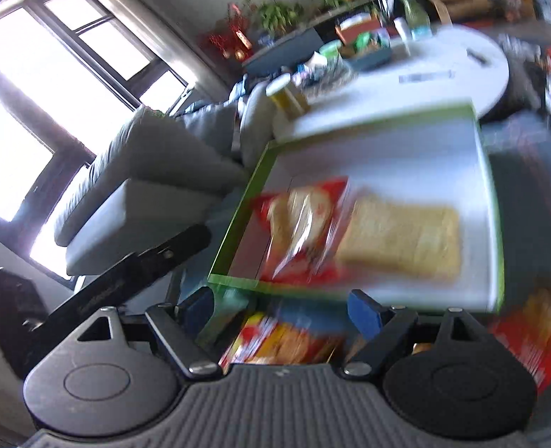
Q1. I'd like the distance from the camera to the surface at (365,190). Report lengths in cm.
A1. 27.7 centimetres

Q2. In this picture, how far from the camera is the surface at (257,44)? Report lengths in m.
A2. 1.679 metres

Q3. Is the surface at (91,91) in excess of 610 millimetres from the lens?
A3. Yes

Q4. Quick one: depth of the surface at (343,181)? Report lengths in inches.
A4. 10.6 inches

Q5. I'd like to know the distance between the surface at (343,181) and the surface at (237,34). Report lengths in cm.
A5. 186.3 centimetres

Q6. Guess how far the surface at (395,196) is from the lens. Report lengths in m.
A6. 0.249 metres

